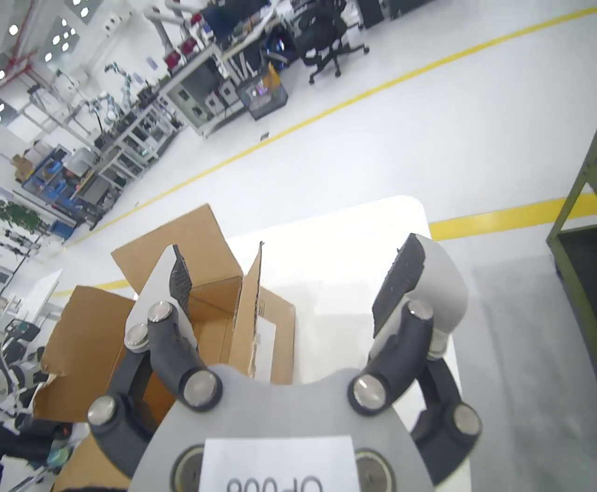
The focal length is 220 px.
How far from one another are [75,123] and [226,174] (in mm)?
5096

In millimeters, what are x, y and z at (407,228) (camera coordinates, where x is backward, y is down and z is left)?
(-405, -20, -224)

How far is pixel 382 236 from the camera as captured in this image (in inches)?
16.75

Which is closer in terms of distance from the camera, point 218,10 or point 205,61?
point 218,10

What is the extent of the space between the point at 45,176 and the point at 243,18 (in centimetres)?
527.8

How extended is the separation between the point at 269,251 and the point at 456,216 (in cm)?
90.6

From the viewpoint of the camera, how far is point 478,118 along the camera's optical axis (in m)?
1.144

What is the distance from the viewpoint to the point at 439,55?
5.217 feet

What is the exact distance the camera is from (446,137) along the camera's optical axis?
119.8 centimetres

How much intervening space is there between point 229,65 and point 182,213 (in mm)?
1912

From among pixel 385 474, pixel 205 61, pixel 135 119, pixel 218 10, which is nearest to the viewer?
pixel 385 474

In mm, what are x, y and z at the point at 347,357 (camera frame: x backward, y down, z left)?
(-356, 191, -99)

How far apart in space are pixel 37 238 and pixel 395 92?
7645 millimetres

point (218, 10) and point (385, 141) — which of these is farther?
point (218, 10)

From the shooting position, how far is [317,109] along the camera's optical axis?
2136 millimetres

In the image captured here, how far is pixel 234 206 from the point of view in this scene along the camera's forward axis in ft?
6.646

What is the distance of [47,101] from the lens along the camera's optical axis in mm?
4529

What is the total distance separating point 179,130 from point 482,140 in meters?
5.379

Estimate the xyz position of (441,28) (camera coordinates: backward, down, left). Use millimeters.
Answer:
(-1769, -1899, -1403)

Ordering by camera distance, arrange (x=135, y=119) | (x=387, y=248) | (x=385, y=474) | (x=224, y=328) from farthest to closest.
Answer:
(x=135, y=119) > (x=224, y=328) > (x=387, y=248) > (x=385, y=474)

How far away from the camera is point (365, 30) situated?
2570mm

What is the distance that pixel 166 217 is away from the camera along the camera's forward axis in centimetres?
276.7

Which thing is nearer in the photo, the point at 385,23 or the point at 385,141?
the point at 385,141
